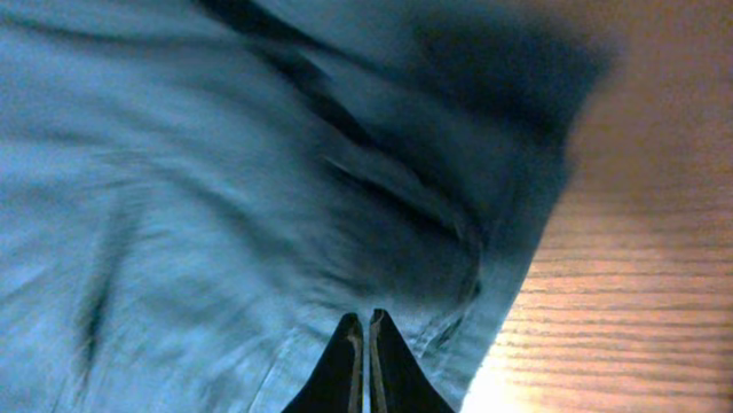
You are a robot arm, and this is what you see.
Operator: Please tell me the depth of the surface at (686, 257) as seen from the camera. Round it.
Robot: around 12 cm
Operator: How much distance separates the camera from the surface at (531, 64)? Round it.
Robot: around 12 cm
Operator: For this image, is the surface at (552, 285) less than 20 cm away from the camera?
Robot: yes
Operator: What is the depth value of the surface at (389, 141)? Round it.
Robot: around 13 cm
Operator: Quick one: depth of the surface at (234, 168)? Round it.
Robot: around 14 cm
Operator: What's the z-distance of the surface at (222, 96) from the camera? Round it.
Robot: around 14 cm
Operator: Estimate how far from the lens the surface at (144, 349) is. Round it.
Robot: around 16 cm
